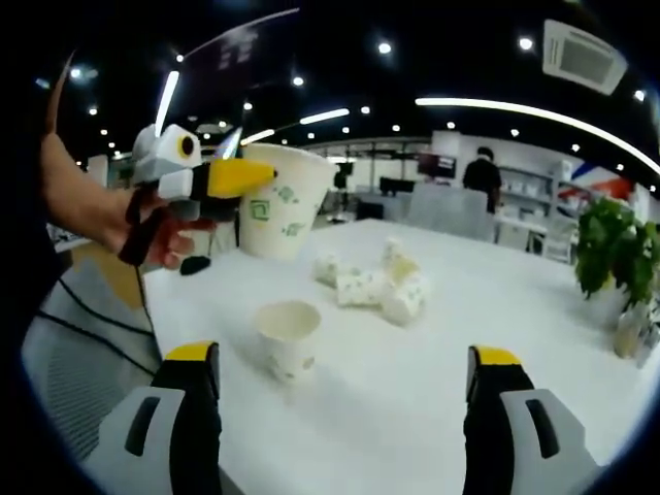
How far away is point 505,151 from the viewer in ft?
11.348

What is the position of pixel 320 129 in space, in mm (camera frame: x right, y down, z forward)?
(-561, -3364, 5366)

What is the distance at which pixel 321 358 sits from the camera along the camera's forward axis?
26.0cm

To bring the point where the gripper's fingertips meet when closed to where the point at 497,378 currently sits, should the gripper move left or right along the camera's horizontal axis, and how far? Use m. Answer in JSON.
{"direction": "right", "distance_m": 0.056}

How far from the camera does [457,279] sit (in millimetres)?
512

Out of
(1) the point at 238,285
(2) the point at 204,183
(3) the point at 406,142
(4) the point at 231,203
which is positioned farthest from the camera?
(3) the point at 406,142

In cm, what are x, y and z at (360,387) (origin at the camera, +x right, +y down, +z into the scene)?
(2.3, 15.6, 21.5)

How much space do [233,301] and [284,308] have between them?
198 mm

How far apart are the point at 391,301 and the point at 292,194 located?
24.9 cm

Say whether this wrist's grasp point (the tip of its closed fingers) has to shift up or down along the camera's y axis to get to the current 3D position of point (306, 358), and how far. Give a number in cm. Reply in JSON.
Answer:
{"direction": "down", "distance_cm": 5.4}

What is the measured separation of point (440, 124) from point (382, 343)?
18.308 feet

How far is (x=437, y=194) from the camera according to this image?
112.8 centimetres

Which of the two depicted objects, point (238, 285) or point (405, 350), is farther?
point (238, 285)

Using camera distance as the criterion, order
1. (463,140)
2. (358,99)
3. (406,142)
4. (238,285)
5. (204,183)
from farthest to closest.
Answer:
1. (406,142)
2. (463,140)
3. (358,99)
4. (238,285)
5. (204,183)

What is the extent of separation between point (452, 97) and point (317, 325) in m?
4.190

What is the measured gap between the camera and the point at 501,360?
73 millimetres

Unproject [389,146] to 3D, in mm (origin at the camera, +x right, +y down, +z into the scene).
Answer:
(1333, -2851, 5407)

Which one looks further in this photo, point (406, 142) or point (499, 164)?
point (406, 142)

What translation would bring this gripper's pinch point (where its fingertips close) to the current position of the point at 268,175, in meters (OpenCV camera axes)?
(-0.060, -0.107, 0.010)

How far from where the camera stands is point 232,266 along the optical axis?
1.748ft

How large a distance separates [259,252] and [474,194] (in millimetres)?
1179

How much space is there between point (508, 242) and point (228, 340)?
2.939 metres

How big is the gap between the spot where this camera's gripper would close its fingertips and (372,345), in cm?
18.2

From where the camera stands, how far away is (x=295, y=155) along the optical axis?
13.8cm

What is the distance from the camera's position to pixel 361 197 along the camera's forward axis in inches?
199.54

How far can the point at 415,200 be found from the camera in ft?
3.995

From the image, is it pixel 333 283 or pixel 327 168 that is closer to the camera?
pixel 327 168
